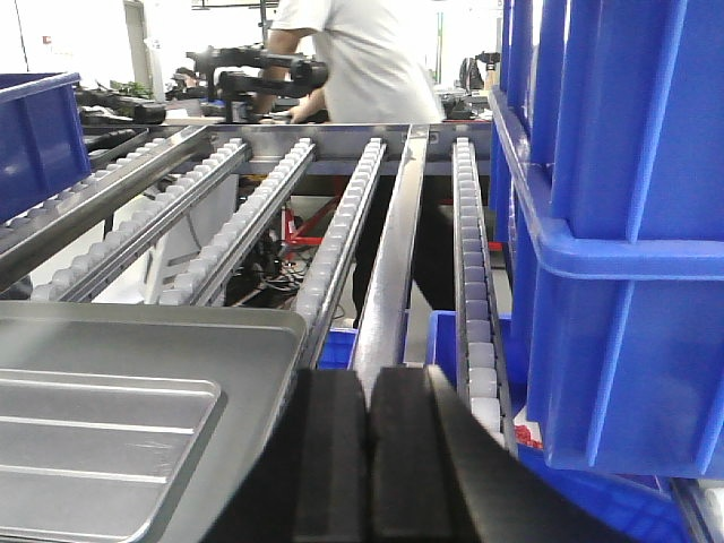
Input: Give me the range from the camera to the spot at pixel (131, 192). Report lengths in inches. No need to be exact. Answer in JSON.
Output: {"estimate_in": 35}
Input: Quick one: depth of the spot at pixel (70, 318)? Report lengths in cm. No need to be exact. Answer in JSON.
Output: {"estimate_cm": 52}
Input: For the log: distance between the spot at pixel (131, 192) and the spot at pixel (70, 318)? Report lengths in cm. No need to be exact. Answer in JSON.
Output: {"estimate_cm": 42}
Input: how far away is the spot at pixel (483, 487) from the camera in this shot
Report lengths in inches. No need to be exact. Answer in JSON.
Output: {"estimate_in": 3}
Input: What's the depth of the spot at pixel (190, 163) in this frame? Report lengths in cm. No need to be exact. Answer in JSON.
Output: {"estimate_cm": 108}
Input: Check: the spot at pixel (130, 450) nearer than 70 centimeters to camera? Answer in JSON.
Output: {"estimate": true}
